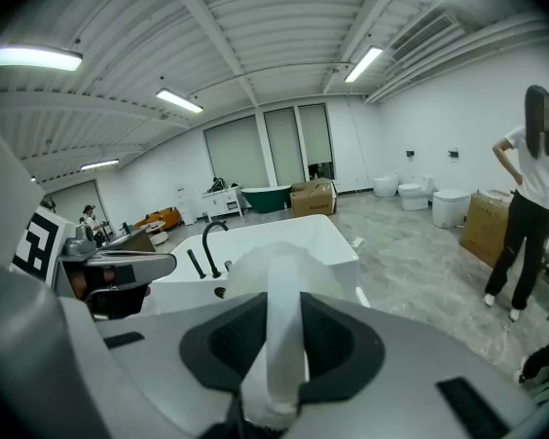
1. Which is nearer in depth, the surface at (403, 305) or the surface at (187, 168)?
the surface at (403, 305)
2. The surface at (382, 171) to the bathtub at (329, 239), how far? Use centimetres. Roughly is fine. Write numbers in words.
three hundred eighty centimetres
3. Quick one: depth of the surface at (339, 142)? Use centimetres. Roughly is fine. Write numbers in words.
three hundred forty-four centimetres
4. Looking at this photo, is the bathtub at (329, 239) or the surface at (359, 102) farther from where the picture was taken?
the surface at (359, 102)
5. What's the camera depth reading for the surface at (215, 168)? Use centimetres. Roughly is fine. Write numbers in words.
four hundred thirteen centimetres
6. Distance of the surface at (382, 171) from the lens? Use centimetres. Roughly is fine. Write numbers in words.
three hundred forty-three centimetres
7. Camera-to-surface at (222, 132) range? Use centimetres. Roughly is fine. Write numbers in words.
three hundred seventy-six centimetres
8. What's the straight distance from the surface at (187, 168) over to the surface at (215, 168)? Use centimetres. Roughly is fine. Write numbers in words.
ninety-one centimetres
